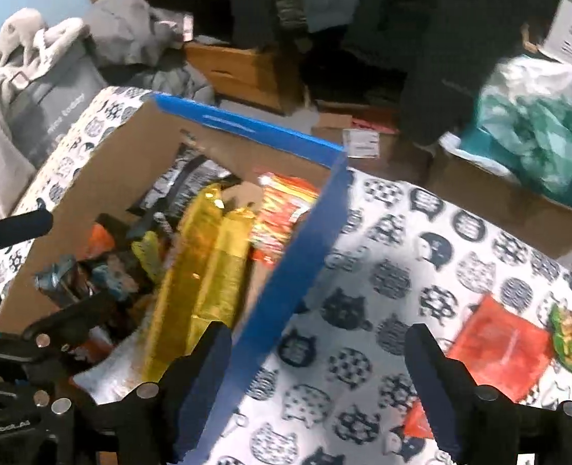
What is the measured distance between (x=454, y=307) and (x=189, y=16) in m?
1.006

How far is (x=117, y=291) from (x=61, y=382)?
0.121 metres

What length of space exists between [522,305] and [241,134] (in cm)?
31.7

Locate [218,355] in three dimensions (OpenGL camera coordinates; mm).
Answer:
(-23, -40, -98)

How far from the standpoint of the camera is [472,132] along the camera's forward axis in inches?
14.18

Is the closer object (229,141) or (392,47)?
(229,141)

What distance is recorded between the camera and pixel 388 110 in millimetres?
691

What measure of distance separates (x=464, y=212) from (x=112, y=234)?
0.361 metres

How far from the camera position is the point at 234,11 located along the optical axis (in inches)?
19.96

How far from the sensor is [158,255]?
0.270 meters

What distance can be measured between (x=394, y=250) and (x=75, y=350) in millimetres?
322

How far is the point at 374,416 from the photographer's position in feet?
0.757

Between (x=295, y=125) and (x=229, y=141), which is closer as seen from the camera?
(x=229, y=141)

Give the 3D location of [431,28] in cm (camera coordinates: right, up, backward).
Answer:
(16.3, 24.6, -29.0)

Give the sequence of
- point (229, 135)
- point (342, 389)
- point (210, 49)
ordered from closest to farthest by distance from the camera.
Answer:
point (342, 389), point (229, 135), point (210, 49)

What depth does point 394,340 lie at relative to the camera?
254mm

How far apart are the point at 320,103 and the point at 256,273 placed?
0.566 m

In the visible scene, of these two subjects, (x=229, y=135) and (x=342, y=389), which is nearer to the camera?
(x=342, y=389)

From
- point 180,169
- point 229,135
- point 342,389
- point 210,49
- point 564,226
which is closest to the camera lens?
point 342,389

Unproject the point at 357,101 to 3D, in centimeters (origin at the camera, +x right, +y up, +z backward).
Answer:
(16.6, 32.1, -71.2)

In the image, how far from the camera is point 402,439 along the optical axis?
22.1 centimetres

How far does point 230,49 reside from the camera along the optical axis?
2.452 feet

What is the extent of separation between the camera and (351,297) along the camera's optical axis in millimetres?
263
